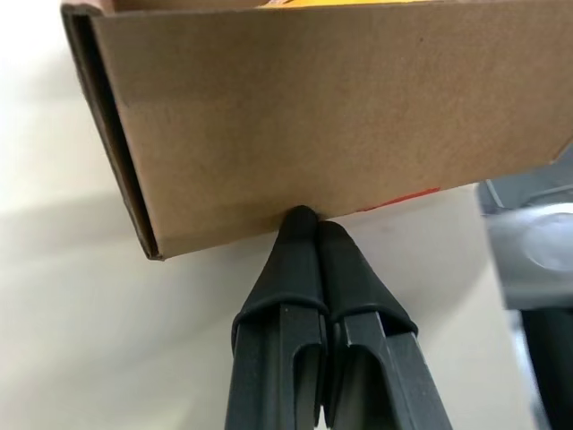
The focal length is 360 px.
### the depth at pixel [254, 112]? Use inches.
approximately 2.5in

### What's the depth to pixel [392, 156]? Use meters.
approximately 0.085m

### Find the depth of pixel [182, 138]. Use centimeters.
approximately 6.2cm

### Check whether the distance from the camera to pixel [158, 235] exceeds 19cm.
no

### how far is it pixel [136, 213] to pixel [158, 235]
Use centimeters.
approximately 0.8cm

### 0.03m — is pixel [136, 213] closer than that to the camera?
no

